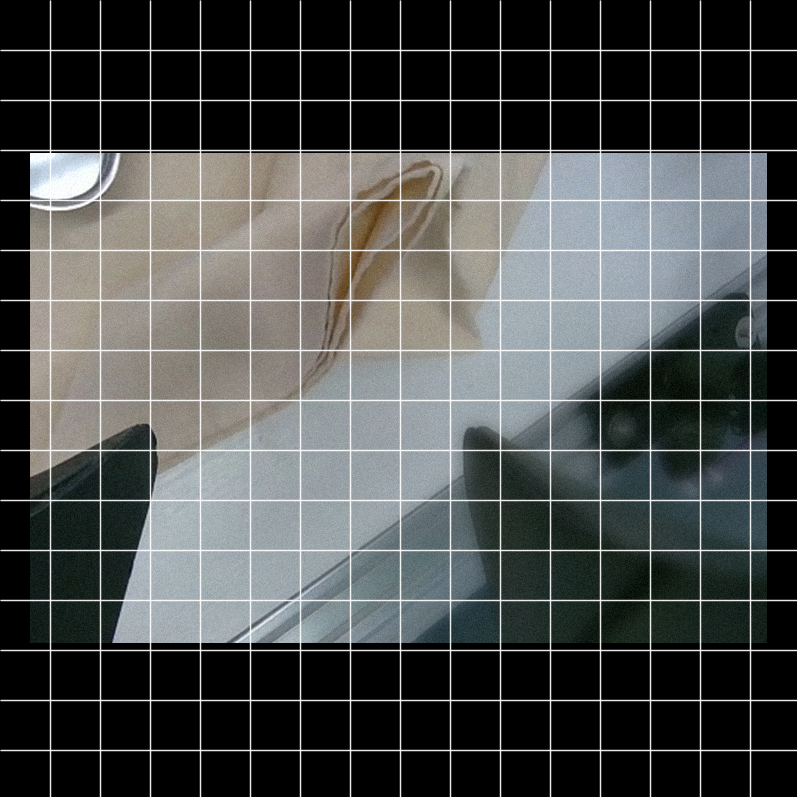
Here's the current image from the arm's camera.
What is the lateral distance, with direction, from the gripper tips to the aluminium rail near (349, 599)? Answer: The lateral shift required before the jaws line up with the aluminium rail near (349, 599) is 0.017 meters right.
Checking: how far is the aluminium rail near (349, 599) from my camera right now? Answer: The depth of the aluminium rail near (349, 599) is 0.399 meters.
